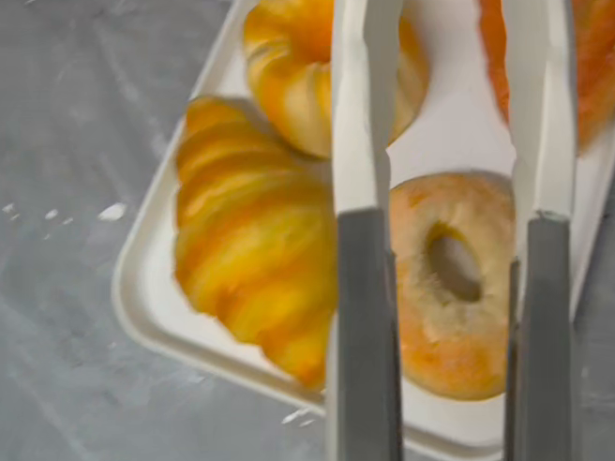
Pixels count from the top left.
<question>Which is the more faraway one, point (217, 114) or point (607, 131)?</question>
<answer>Point (217, 114)</answer>
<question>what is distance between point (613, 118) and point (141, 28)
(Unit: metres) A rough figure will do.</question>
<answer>0.27 metres</answer>
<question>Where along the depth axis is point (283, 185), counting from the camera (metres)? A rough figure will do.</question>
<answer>0.29 metres</answer>
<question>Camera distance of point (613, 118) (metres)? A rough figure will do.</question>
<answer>0.28 metres</answer>
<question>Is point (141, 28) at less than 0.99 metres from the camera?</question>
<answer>Yep</answer>
